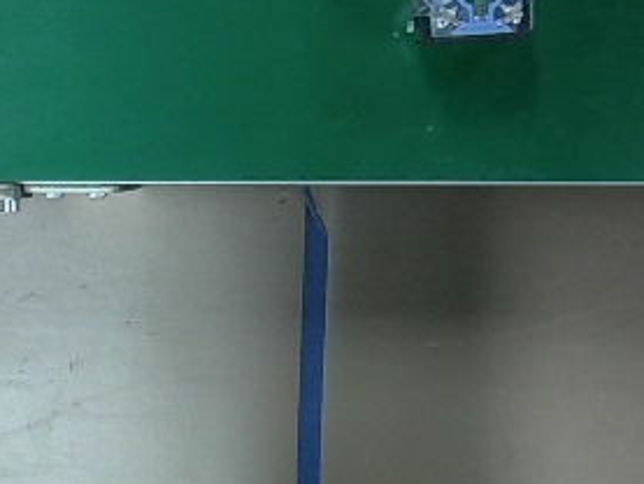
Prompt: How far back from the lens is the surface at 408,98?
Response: 386 mm

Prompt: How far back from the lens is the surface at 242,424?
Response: 462 mm

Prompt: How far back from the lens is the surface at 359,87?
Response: 385 mm

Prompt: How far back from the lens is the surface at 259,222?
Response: 456 mm

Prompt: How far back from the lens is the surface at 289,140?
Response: 383 mm

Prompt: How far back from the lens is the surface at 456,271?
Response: 464 mm

